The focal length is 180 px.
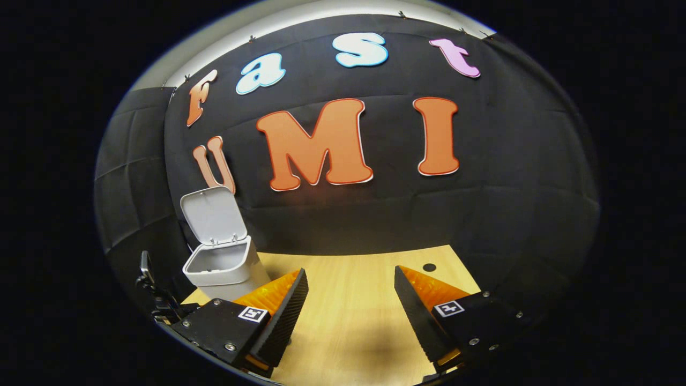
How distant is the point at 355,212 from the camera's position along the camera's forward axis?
618mm

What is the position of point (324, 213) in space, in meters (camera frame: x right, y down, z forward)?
(-0.075, 0.066, 0.636)

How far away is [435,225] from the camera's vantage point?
1.995 ft

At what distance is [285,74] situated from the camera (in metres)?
0.423

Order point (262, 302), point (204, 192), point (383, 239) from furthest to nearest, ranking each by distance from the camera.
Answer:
point (383, 239) > point (204, 192) > point (262, 302)

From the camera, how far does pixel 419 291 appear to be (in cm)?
9.1

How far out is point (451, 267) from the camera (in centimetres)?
55.6

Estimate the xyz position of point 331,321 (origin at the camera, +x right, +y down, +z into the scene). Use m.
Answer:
(-0.046, 0.496, 0.457)

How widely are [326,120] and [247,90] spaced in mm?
367

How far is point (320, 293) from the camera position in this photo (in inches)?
23.04

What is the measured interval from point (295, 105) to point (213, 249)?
0.613 meters

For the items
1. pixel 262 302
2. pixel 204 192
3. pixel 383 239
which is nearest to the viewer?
pixel 262 302

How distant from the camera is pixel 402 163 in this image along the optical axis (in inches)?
20.49

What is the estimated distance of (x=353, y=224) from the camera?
2.112ft

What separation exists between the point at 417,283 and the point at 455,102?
59.7cm

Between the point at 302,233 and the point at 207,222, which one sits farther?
the point at 302,233

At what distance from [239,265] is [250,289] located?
0.314 ft

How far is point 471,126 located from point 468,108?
2.83 inches

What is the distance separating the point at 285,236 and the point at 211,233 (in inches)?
13.29

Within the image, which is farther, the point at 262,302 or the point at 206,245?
the point at 206,245

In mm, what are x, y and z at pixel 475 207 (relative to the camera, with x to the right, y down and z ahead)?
(528, 47, 545)

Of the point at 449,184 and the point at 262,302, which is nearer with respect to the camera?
the point at 262,302

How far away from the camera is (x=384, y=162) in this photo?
1.729 feet
